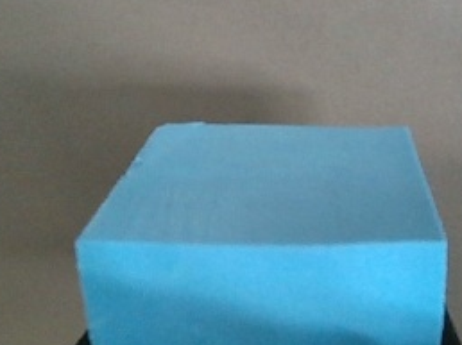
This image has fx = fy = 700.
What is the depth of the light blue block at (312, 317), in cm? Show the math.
Actual size ≈ 5.7 cm
Endpoints: (88, 317), (443, 317)
Apparent size = 443 - 88 = 355 px
Distance = focal length × actual size / apparent size = 700 × 5.7 / 355 = 11.2 cm
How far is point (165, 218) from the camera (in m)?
0.12
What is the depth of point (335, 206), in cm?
12.4
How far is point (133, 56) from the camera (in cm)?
20.9
